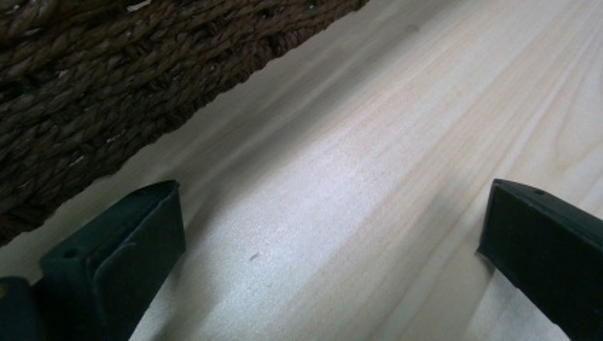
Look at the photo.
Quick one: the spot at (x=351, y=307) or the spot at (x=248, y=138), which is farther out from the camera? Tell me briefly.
It's the spot at (x=248, y=138).
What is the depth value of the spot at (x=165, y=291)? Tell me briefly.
Somewhere near 9.1 cm.
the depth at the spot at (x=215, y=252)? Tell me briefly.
It's roughly 9.5 cm from the lens.
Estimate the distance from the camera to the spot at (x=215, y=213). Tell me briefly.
Close to 10.1 cm.
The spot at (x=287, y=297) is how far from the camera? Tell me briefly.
The depth is 9.0 cm.
